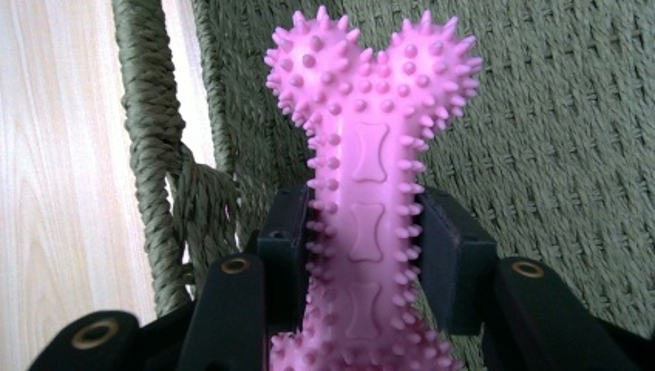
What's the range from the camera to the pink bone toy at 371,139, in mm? 72
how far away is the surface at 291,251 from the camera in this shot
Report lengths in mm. 67
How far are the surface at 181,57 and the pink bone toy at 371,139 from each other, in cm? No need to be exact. 19
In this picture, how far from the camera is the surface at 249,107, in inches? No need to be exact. 7
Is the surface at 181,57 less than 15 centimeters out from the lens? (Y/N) N
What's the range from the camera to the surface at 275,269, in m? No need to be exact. 0.07
